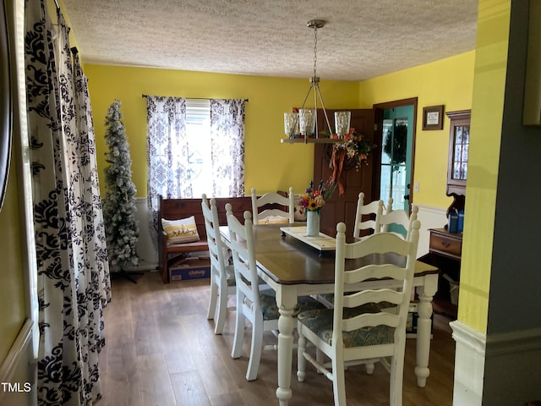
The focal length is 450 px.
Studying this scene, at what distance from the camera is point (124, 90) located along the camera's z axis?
527cm

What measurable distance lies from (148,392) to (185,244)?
248cm

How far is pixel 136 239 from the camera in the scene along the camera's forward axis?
200 inches

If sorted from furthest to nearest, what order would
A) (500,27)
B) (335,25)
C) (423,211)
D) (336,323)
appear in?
(423,211), (335,25), (336,323), (500,27)

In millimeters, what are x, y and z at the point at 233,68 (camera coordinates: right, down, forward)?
(-435, -1595, 5270)

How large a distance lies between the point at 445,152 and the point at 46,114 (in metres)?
4.06

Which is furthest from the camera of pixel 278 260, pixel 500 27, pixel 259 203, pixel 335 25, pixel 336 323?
pixel 259 203

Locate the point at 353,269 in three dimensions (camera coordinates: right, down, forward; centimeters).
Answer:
(49, 39, 262)

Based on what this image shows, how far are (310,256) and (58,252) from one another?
1610mm

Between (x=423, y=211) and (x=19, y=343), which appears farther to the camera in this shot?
(x=423, y=211)

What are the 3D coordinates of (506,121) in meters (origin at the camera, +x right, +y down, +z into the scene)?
(0.69, -0.24, 1.30)

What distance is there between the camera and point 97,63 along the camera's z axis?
5105 mm

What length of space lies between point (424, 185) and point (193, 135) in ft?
9.26

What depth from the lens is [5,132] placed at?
4.24ft

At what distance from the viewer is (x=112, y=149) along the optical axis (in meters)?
4.83

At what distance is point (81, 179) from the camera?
2680 mm

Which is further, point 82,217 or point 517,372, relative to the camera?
point 82,217

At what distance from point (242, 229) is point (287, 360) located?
31.8 inches

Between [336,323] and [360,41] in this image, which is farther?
[360,41]

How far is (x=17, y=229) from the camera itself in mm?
1609

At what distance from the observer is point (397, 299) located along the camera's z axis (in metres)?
2.36

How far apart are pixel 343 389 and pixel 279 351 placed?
0.40 meters

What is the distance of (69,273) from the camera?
1.83m
